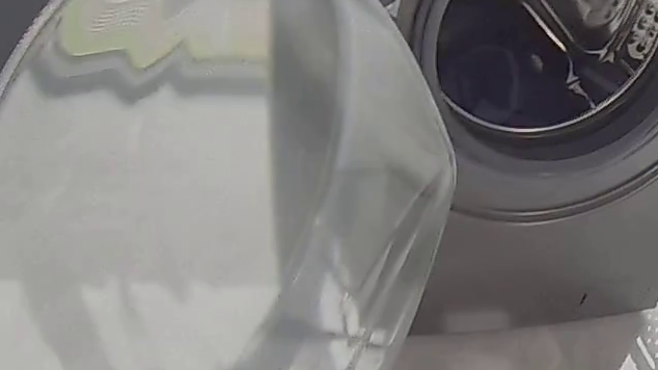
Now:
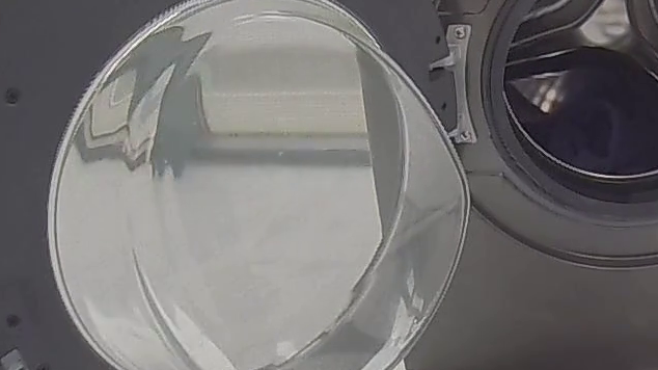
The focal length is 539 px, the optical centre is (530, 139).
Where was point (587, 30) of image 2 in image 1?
out of view
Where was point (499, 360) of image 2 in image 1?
hidden
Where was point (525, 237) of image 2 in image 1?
hidden
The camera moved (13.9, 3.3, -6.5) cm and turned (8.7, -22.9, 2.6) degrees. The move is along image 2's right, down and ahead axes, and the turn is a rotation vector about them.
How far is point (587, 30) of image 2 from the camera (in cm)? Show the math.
Same point in image 1: out of view, so can't triangulate
Depth ~ 73.3 cm
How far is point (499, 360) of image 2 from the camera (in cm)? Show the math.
Same point in image 1: hidden, so can't triangulate
Depth ~ 73.0 cm
